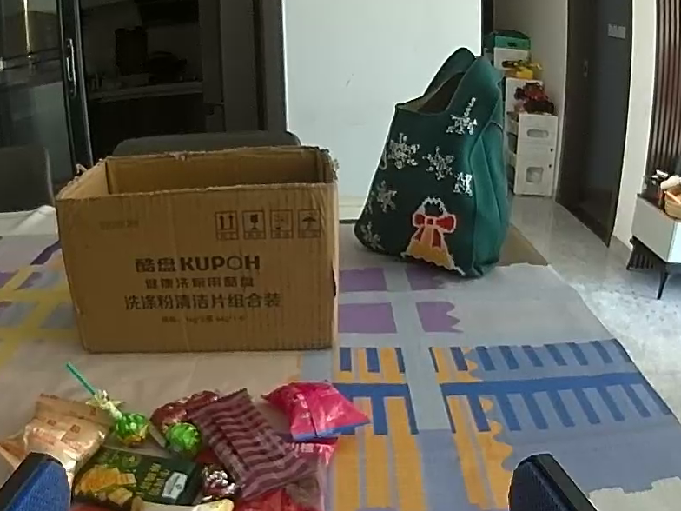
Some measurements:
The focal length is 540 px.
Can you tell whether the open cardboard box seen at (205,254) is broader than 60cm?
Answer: No
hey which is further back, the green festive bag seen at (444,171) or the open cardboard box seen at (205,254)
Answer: The green festive bag
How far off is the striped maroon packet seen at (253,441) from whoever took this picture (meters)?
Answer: 0.327m
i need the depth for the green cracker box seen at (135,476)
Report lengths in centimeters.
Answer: 31.8cm
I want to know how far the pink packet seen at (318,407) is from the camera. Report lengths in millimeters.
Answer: 356mm
